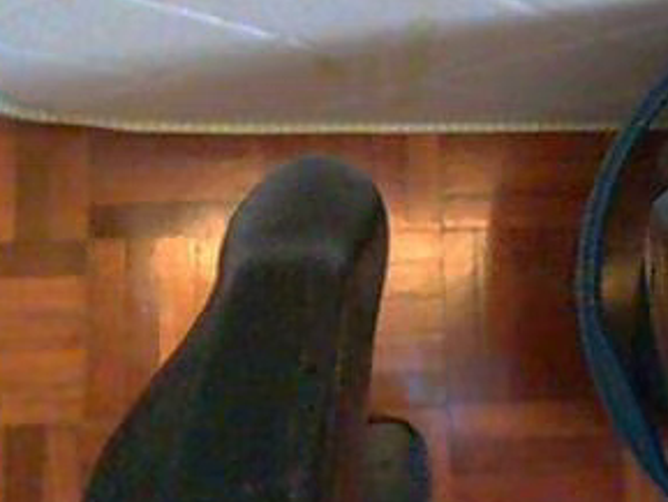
The spot at pixel [428, 70] further away than the spot at pixel [493, 230]? Answer in JSON. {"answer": false}
Please report the distance between the lens and the spot at pixel [334, 54]. Use centimeters. Answer in JSON. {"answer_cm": 43.5}
What's the camera depth reading for the spot at pixel [373, 15] in centimeters? Answer in JSON. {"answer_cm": 37.7}
At what distance from the camera does the spot at pixel [426, 179] appear in centimeters? Answer in JSON. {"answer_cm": 64.5}
Would you say the spot at pixel [287, 139] sits under 120 centimetres away from the camera? Answer in JSON. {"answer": true}
